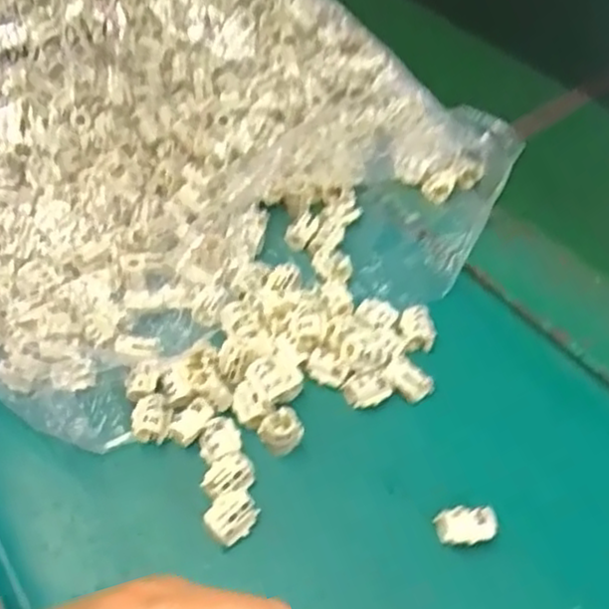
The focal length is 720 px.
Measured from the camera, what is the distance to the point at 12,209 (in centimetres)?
41.4

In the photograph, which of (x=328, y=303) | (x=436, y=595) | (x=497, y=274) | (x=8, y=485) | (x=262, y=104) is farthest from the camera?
(x=262, y=104)

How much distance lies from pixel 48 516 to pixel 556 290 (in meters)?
0.307

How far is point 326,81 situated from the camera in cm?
49.8

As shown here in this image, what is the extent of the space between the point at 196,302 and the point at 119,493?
11.6 cm

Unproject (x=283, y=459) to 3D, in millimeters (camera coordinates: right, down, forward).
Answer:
(-11, 77, 350)

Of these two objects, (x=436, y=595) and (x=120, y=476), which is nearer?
(x=436, y=595)

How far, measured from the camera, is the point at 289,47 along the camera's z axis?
50.9cm

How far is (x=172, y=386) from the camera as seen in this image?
0.361m

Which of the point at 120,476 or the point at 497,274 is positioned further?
the point at 497,274

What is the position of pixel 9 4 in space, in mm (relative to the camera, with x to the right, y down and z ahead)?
(-197, -200, 480)

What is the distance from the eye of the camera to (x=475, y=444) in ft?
1.172

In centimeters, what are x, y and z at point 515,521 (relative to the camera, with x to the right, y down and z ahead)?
(9.6, 10.0, 32.9)

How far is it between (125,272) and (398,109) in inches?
8.71

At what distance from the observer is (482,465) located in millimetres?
350

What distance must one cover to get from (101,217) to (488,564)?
0.935 ft

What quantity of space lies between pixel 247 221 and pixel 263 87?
0.110m

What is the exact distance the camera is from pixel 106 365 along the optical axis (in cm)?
37.4

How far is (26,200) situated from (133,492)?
193mm

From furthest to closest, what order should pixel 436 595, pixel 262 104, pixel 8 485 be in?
pixel 262 104
pixel 8 485
pixel 436 595

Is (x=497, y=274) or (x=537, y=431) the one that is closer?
(x=537, y=431)

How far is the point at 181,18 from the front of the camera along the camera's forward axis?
50.7 centimetres

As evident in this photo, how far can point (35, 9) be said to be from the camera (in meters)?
0.486
